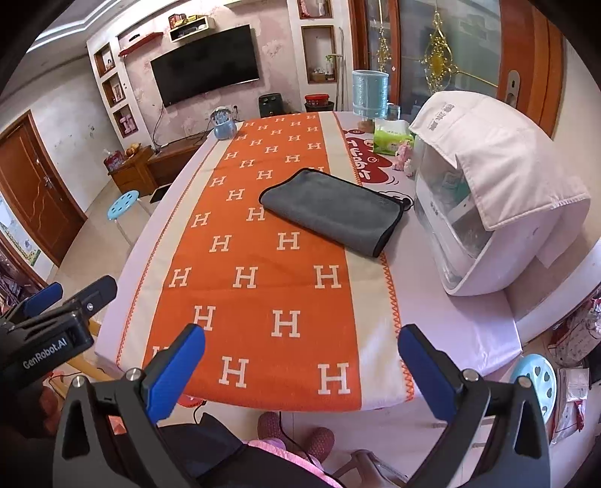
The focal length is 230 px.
Quick one: the tissue pack at pixel (393, 139) or the white appliance at pixel (488, 210), which is farther out from the camera?
Answer: The tissue pack.
Which sits closer to the camera, the spot at pixel (254, 113) or the blue globe ornament at pixel (224, 124), in this frame?
Answer: The blue globe ornament at pixel (224, 124).
Let me know whether the spot at pixel (306, 87) is farther from the camera than 80 cm. Write 1 for yes and 0 for no.
Answer: 1
Distance, the tissue pack at pixel (393, 139) to the blue container at pixel (370, 94)?
Answer: 22.0 cm.
I'm trying to figure out if the spot at pixel (387, 388) or the blue container at pixel (370, 94) is closer to the camera. Which?
Answer: The spot at pixel (387, 388).
Need depth of the spot at pixel (413, 414) from the camera.
Answer: 77.8 cm.
